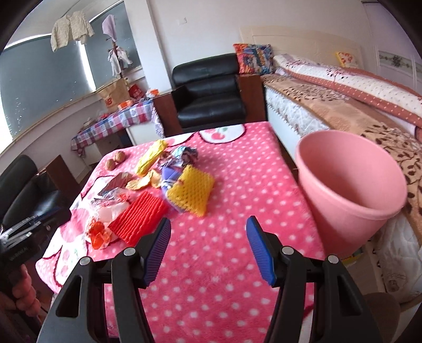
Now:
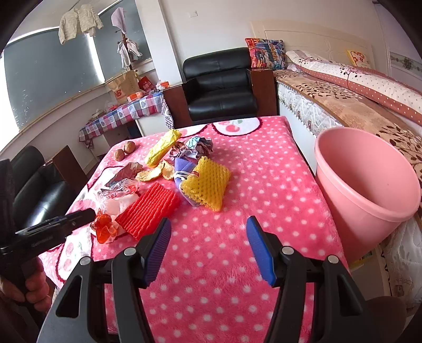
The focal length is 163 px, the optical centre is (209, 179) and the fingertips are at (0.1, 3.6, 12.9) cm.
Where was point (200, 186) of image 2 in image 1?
[185, 194]
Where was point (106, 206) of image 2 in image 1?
[99, 214]
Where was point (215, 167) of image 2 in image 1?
[199, 175]
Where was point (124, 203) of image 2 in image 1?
[116, 211]
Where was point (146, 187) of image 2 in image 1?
[136, 196]
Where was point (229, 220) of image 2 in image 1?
[213, 225]
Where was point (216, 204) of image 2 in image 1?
[200, 209]
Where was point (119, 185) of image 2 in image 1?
[111, 194]
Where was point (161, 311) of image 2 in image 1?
[152, 309]
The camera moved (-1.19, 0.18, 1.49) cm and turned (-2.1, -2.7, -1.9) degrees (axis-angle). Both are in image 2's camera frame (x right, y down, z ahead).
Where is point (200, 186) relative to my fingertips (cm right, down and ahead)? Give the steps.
Same point in image 1: (185, 194)
Lens distortion: small
With the camera's turn undone = (185, 194) rotated by (2.1, 2.7, 1.9) degrees = (192, 187)
Parallax in x = 192 − 200 = -8 px, too small to triangulate
Estimated depth ≈ 21.0 cm
Right of the camera = (x − centre x) × depth / focal length = (200 − 209) × 21.0 / 163 = -1.2 cm
Down from the camera = (y − centre y) × depth / focal length = (186 − 179) × 21.0 / 163 = 0.9 cm
Offset = (right, down, depth) − fingertips = (-1.2, 0.9, 21.0) − (0.1, 3.6, 12.9) = (-1.3, -2.7, 8.1) cm
Would closing now pinch that exact spot? no
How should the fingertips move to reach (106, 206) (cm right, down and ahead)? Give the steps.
Same point in image 1: (99, 214)
Lens distortion: too large to triangulate
Estimated depth ≈ 20.6 cm
Right of the camera ≈ -15.5 cm
Down from the camera ≈ 4.1 cm
Offset = (right, down, depth) − fingertips = (-15.5, 4.1, 20.6) − (0.1, 3.6, 12.9) = (-15.6, 0.5, 7.7) cm
Would closing now pinch that exact spot? no
